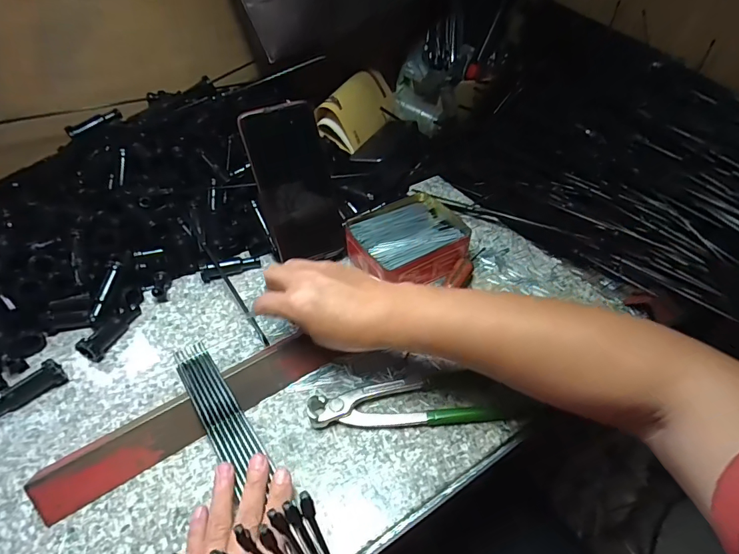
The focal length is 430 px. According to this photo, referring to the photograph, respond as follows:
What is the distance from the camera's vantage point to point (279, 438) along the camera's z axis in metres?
0.375

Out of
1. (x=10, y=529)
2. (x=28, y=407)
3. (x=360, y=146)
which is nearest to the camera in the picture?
(x=10, y=529)

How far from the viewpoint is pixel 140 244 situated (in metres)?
0.519

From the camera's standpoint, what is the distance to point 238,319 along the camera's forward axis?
471 mm

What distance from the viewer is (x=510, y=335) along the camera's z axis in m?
0.308

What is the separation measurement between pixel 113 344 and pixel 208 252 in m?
0.133

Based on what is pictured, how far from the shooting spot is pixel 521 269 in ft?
1.684

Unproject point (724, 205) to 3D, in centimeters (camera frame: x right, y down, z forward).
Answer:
(40.0, -8.0, 47.0)

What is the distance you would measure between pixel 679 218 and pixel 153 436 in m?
0.581

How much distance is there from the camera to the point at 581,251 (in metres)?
0.521

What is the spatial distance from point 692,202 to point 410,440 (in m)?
0.424

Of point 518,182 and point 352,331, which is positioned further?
point 518,182

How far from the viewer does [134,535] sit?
12.92 inches

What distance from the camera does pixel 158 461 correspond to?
14.32 inches

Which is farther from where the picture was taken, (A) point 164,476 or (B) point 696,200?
(B) point 696,200

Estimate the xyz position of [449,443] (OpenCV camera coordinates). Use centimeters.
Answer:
(6.9, 14.3, 36.8)

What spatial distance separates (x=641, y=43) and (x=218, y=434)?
0.730 meters

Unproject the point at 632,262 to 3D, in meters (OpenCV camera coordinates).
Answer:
(0.309, -0.017, 0.493)

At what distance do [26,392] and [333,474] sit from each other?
11.43 inches

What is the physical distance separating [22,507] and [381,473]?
0.280 m

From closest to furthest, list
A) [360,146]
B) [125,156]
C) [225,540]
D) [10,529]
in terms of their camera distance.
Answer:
[225,540] → [10,529] → [125,156] → [360,146]

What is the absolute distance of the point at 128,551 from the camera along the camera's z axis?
12.65 inches

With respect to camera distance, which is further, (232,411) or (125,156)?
(125,156)
